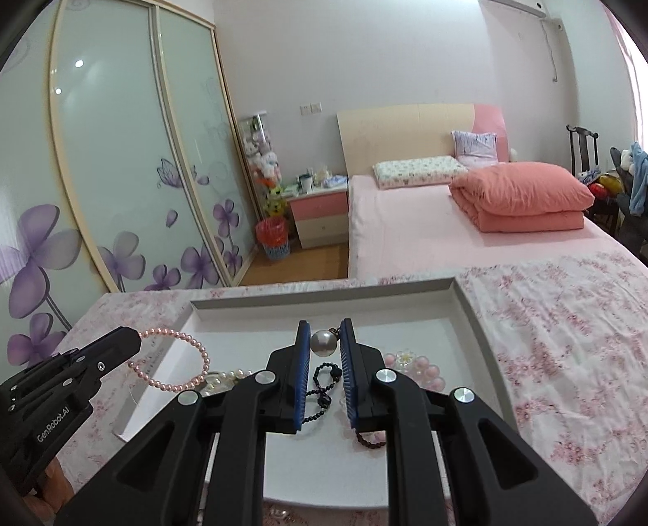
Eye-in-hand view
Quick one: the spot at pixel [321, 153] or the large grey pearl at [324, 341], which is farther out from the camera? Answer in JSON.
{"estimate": "spot at pixel [321, 153]"}
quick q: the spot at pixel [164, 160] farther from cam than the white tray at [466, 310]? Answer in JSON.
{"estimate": true}
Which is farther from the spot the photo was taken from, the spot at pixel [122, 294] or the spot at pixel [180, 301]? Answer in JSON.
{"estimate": "spot at pixel [122, 294]"}
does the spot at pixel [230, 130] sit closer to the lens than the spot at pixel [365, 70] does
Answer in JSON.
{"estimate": false}
